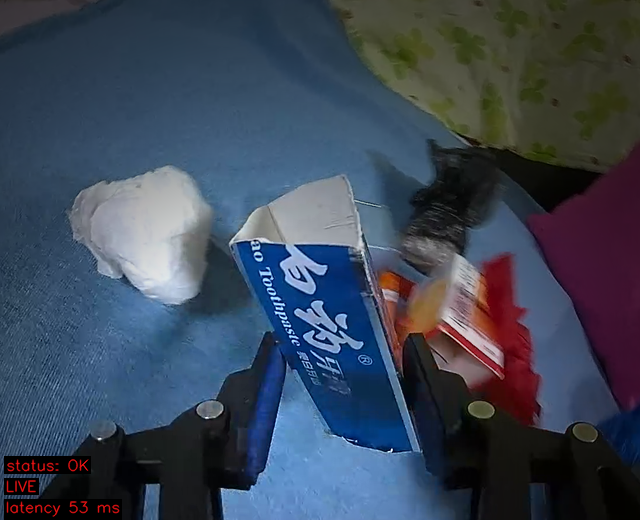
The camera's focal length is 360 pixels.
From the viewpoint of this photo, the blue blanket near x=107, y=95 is 8.1in away.
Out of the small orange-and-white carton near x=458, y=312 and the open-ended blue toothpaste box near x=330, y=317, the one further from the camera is the small orange-and-white carton.
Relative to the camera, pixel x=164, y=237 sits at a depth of 5.3in.
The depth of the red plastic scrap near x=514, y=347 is 7.2in.
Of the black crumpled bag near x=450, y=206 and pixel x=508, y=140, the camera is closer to the black crumpled bag near x=450, y=206.
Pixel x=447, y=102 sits 27.1in from the camera.
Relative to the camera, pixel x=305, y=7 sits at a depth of 16.0in.
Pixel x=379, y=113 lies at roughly 16.4in from the camera.
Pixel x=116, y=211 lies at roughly 5.1in from the camera.
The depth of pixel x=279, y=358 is 4.2in.
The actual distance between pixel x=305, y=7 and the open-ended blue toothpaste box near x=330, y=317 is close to 18.9in.
